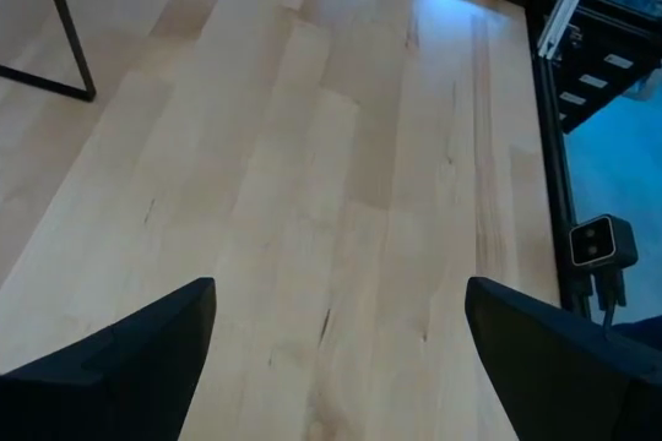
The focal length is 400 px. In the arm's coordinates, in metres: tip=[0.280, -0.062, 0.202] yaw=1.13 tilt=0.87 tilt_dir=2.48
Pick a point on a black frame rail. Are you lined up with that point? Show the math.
Black frame rail: at (85, 93)
Spot straight below the gripper: (243, 382)
Error right in the image ≈ -0.163 m
Error up in the image ≈ 0.240 m
Image right, in the arm's axes = (cos(yaw), sin(yaw)) = (cos(1.13), sin(1.13)) = (0.427, 0.904)
Image up, in the arm's axes = (-sin(yaw), cos(yaw)) = (-0.904, 0.427)
Move = error right · image right + error up · image up = -0.163 · (0.427, 0.904) + 0.240 · (-0.904, 0.427) = (-0.287, -0.045) m
New position = tip + move = (0.280, -0.062) + (-0.287, -0.045) = (-0.007, -0.107) m
Length of the move = √((-0.287)² + (-0.045)²) = 0.291 m
Lined up (within 0.02 m)? 0.291 ≥ 0.02, so no
